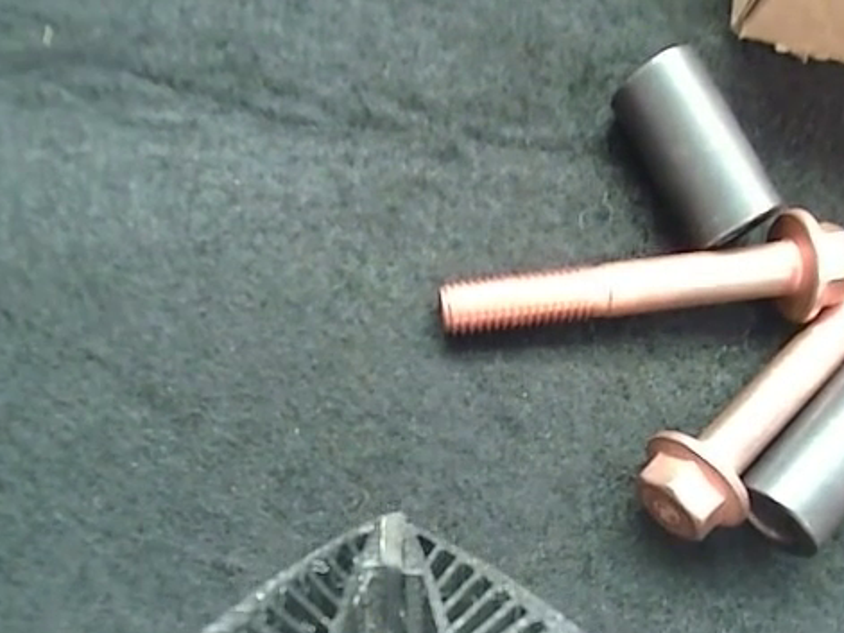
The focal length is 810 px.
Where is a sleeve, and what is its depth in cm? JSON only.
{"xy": [694, 122], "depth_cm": 14.8}
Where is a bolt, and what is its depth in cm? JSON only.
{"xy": [631, 289], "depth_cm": 14.7}
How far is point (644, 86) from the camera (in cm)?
15.1
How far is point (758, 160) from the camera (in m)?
0.151
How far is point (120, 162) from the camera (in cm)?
14.4
